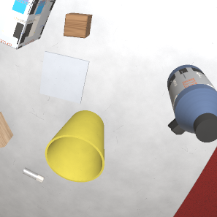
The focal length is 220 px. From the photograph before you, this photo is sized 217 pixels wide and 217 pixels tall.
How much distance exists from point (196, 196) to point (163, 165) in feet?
4.183

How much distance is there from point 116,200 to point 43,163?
0.616ft

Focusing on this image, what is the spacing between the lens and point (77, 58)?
0.340 metres

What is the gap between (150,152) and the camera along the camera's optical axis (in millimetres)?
407

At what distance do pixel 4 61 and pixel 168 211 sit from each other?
484 millimetres

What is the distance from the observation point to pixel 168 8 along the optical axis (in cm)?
28.7

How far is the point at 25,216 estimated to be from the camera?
1.886 ft

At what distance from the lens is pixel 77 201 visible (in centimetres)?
50.3

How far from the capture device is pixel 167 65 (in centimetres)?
32.6

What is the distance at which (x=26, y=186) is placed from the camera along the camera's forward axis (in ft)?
1.650

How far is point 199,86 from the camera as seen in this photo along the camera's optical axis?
9.50 inches

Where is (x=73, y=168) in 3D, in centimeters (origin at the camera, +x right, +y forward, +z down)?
(-5.9, 35.2, 9.6)

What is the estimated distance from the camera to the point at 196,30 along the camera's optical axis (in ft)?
0.964

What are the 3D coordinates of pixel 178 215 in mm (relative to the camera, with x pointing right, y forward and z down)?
(546, 1570, 855)

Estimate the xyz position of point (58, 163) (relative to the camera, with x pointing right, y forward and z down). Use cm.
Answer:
(-8.1, 34.2, 8.5)
